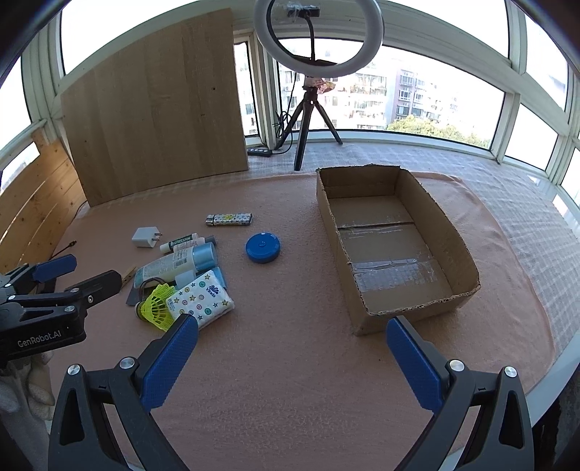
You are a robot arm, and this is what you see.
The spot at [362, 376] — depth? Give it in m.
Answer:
About 0.208 m from the camera.
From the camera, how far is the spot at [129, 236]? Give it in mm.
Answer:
Close to 379 mm.
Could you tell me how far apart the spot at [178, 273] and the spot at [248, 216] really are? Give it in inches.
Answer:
Close to 5.9 in.
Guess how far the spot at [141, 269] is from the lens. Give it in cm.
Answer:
About 29.4 cm.
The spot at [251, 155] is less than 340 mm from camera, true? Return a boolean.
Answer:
false
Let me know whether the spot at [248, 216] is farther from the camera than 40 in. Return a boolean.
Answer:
false
